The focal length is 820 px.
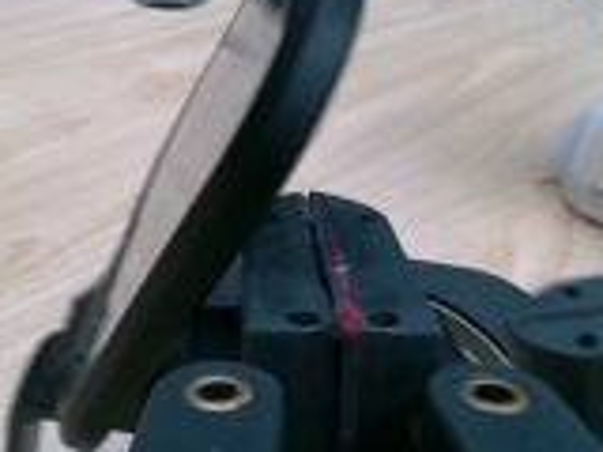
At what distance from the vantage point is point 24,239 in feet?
0.916

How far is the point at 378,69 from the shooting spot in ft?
1.369

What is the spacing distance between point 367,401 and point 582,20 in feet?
1.558

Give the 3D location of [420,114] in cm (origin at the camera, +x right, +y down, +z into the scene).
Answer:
(5.4, -5.2, 38.7)

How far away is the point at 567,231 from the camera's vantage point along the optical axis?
0.330 m

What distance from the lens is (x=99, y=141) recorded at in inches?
13.08

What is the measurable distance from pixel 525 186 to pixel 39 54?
23.0 centimetres

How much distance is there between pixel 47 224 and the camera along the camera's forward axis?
28.7 centimetres

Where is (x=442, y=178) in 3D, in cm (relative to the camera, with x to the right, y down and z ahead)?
(5.8, -2.0, 34.8)

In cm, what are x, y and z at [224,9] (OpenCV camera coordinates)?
(-4.3, -11.9, 44.8)

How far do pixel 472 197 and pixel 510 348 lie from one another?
0.678ft

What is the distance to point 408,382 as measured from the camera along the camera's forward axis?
0.078 meters

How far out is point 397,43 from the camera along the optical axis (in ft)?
1.457

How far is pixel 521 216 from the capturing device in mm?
335

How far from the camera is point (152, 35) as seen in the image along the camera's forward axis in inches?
16.26

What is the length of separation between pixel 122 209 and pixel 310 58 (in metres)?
0.241
